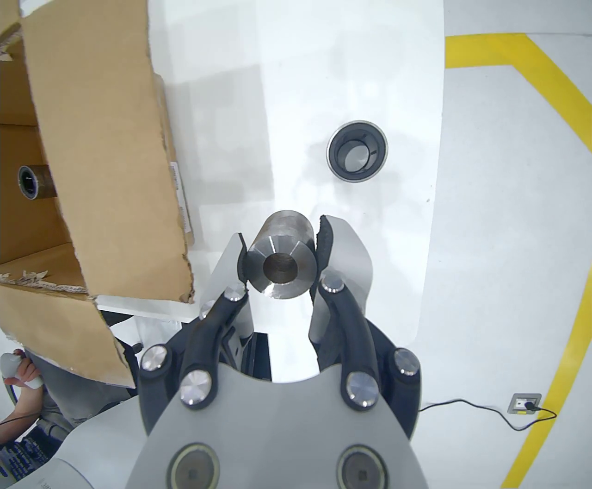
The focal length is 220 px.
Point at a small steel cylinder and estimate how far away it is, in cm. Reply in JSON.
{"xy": [280, 257], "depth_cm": 10.8}
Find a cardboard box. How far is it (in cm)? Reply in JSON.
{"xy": [109, 235], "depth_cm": 16.7}
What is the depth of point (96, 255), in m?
0.178
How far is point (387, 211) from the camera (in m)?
0.258
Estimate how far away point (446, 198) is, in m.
0.753
